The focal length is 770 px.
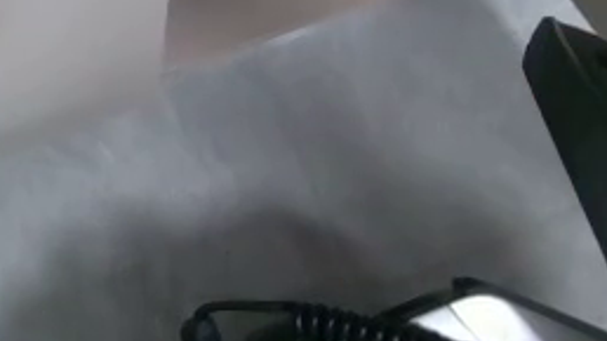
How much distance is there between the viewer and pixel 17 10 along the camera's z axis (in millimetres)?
324

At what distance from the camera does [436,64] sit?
2.566ft

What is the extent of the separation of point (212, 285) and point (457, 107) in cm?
29.6

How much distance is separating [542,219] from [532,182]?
0.120ft

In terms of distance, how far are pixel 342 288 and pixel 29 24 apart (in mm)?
457

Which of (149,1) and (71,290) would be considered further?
(71,290)

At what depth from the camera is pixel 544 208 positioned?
790 mm

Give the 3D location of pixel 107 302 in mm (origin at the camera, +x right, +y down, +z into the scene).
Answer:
(-176, 117, 684)

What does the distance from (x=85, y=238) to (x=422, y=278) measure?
315mm

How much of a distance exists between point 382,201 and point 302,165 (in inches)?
3.27

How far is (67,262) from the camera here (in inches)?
26.72

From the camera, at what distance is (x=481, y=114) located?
78.7cm

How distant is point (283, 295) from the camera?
2.370ft

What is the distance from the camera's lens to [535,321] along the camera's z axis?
21.10 inches

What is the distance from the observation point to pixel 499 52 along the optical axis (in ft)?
2.620

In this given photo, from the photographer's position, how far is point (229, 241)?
0.715 meters

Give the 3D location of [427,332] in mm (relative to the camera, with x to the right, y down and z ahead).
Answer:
(73, 98, 498)

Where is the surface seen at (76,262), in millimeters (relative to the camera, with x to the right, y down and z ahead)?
(-204, 83, 681)

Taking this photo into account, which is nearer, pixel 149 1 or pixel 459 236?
pixel 149 1

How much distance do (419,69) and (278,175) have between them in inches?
7.05
